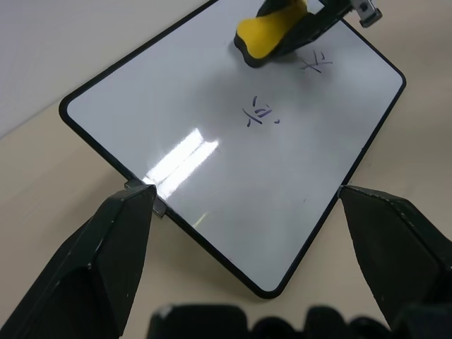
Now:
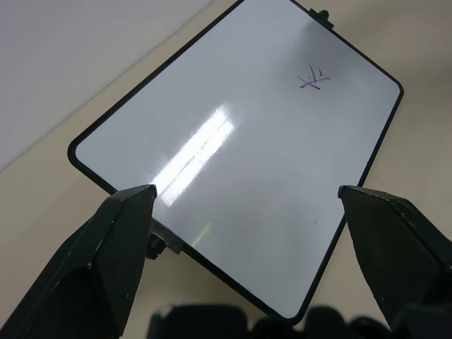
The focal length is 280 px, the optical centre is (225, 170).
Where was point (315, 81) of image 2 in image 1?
[316, 64]
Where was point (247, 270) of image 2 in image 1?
[231, 241]
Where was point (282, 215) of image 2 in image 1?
[270, 191]
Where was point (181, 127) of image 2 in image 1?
[177, 96]
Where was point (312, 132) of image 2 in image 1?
[309, 114]
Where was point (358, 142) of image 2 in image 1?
[354, 128]
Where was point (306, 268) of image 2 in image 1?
[290, 245]
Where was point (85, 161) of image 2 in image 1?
[78, 120]
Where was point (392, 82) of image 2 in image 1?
[395, 73]
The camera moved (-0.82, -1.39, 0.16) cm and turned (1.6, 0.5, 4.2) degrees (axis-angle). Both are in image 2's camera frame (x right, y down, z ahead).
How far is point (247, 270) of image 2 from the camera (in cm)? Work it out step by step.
Same point in image 1: (231, 241)
Lens distortion: small
With the camera's turn undone = (231, 241) rotated by (-1.6, -0.5, -4.2) degrees = (234, 249)
Parallax in y = 249 - 270 = -21 px
Pixels from centre = 249 - 170 = 79 px
Depth = (focal length × move down - pixels from centre × move ahead) / parallax = (280 × (-1.39) - 79 × 0.16) / (-21) = (-389.2 - 12.64) / (-21) = -401.84 / (-21) = 19.1 cm
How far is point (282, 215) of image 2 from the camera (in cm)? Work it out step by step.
Same point in image 1: (270, 191)
Lens distortion: small
With the camera's turn undone = (270, 191) rotated by (-1.6, -0.5, -4.2) degrees = (269, 196)
Parallax in y = 196 - 215 = -19 px
Pixels from centre = 196 - 170 = 26 px
Depth = (focal length × move down - pixels from centre × move ahead) / parallax = (280 × (-1.39) - 26 × 0.16) / (-19) = (-389.2 - 4.16) / (-19) = -393.36 / (-19) = 20.7 cm
